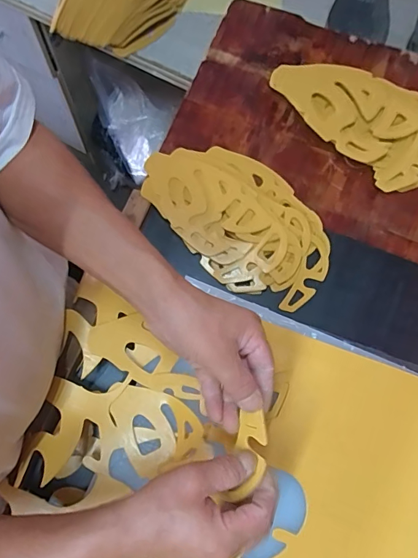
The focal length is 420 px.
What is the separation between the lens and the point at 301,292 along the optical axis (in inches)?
22.61

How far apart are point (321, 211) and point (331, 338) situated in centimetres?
18.6

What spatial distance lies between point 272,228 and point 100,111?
0.922 m

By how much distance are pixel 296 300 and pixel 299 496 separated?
0.779 ft

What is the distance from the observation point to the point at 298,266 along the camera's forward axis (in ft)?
1.892

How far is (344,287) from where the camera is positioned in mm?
577

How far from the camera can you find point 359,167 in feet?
2.063

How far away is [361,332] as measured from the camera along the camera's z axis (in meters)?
0.555

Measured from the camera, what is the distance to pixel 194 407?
19.66 inches

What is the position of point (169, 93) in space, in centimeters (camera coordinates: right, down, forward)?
(-11.2, -50.5, 118.1)

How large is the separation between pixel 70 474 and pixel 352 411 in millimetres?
356

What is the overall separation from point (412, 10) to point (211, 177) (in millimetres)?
609

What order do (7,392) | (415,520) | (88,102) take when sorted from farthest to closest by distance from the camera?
1. (88,102)
2. (415,520)
3. (7,392)

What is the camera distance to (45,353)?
1.431 feet

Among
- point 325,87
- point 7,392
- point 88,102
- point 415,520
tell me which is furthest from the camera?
point 88,102

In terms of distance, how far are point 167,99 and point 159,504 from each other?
109.8 cm

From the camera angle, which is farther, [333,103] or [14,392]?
[333,103]

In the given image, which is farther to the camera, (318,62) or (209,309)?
(318,62)

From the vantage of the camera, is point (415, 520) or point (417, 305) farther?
point (417, 305)

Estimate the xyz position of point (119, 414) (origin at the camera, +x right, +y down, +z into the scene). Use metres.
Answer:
(-0.108, 0.165, 0.492)

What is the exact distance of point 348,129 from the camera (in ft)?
2.008

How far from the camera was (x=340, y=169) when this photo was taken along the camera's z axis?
0.634 meters

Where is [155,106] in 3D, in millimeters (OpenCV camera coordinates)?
(-153, -478, 1195)
